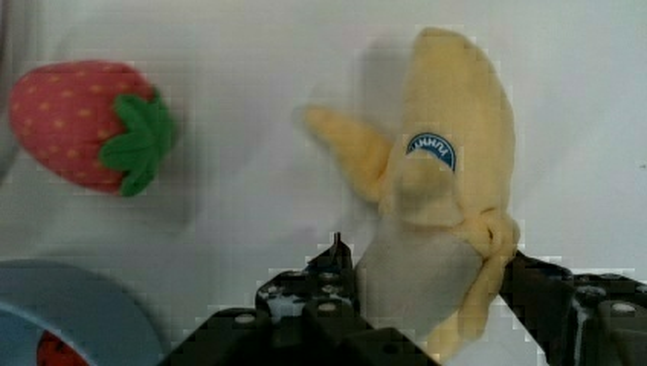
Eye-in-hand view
**Pixel (254, 336) — depth? (Unit: millimetres)**
97 millimeters.

**Pixel (337, 121) — depth? (Unit: millimetres)**
186 millimeters.

**Pixel (330, 310) — depth? (Unit: millimetres)**
108 millimeters.

**Pixel (336, 107) — depth? (Unit: millimetres)**
186 millimeters.

**Pixel (214, 340) — depth? (Unit: millimetres)**
95 millimeters.

